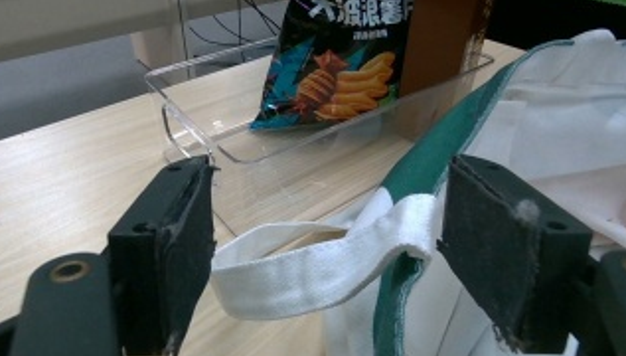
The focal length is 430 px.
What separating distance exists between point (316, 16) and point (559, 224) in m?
0.304

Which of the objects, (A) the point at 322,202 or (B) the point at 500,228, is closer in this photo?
(B) the point at 500,228

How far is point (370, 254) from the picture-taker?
0.378ft

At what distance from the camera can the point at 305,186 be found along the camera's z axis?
1.177 ft

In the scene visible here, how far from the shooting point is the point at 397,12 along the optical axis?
355 mm

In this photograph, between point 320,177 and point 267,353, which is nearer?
point 267,353

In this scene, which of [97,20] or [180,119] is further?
[97,20]

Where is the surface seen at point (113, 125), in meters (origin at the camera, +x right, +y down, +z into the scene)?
(-0.243, -0.064, 0.510)

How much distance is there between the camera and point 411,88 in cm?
39.1

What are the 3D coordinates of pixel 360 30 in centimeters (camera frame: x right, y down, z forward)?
(3.9, -12.2, 35.1)

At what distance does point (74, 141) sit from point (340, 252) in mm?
480

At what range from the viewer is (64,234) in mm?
373

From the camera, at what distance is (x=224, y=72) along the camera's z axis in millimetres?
446

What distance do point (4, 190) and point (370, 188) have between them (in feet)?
1.270

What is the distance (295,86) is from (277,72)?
2.1 cm

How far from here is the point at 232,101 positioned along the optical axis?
460mm

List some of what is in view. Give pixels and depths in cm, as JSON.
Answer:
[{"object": "blue chip bag", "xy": [336, 14], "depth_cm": 33.8}]

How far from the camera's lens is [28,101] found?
4.143ft
